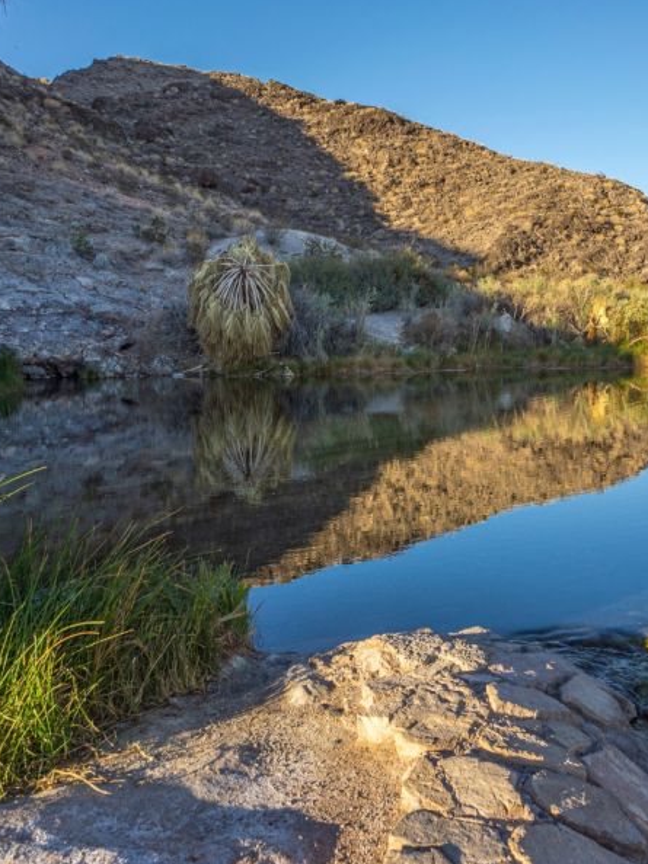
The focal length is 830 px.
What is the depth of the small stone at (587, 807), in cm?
215.2
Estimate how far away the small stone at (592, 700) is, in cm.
291.0
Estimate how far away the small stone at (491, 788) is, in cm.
216.4
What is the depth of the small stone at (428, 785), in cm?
217.4
